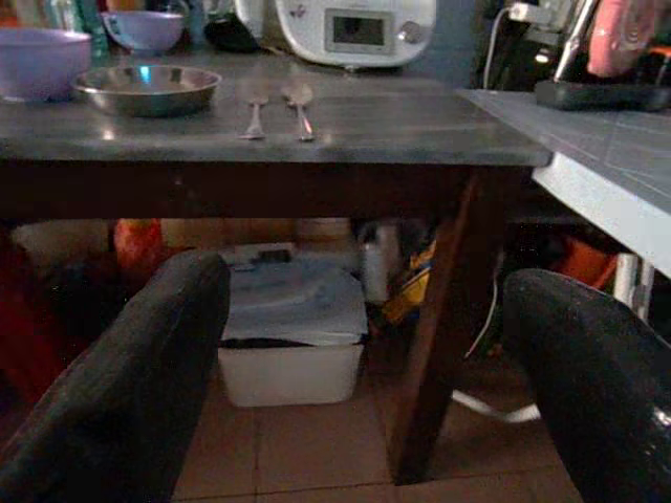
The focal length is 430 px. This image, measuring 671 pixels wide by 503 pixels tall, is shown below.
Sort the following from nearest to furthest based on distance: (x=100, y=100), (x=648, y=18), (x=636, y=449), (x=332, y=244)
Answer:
(x=636, y=449) < (x=100, y=100) < (x=648, y=18) < (x=332, y=244)

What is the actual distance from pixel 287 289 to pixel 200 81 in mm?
506

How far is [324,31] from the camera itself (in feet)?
2.378

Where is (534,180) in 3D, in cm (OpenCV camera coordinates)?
(21.7, -7.9, 47.6)

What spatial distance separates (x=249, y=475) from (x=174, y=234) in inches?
21.04

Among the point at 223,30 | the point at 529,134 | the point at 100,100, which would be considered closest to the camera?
the point at 100,100

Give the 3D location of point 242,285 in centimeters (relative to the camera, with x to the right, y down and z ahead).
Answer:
(-21.4, 7.5, 93.4)

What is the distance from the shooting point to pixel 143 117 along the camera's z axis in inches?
17.73

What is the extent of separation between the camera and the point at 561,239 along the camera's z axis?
1.001 metres

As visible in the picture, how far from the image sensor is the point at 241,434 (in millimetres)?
930

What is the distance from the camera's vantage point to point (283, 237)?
99.5 cm

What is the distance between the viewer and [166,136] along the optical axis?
41.6 centimetres

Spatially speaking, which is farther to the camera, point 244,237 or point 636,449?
point 244,237

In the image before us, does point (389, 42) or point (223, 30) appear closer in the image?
point (389, 42)

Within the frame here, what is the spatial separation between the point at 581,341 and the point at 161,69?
0.576 m

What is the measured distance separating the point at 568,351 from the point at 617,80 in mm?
807

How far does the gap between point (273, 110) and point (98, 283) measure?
76.2cm

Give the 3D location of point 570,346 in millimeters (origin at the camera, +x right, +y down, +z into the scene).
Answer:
(42, 17, 77)

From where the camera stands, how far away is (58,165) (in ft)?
1.293

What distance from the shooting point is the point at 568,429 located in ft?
0.248

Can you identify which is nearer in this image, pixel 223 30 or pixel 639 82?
pixel 639 82

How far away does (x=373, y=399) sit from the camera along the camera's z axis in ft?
3.355

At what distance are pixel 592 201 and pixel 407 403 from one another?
1.573ft
